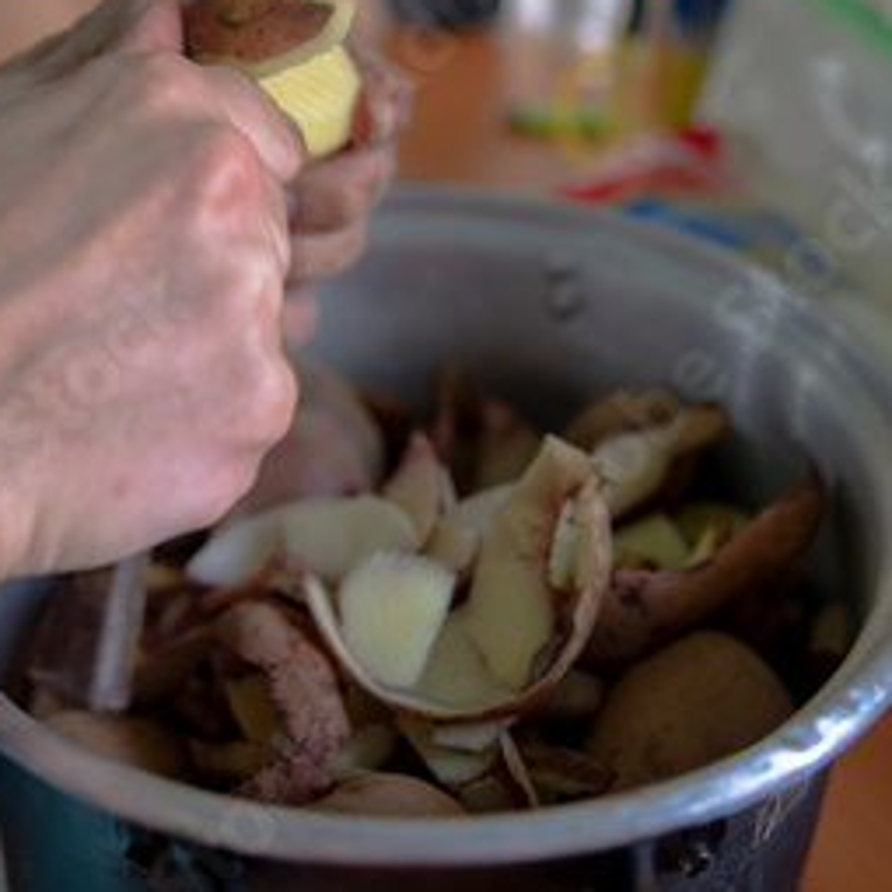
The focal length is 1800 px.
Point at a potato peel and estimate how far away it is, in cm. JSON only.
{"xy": [564, 610], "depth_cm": 40.1}
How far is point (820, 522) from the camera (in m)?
0.437
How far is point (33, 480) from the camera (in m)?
0.319
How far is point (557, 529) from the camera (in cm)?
40.5
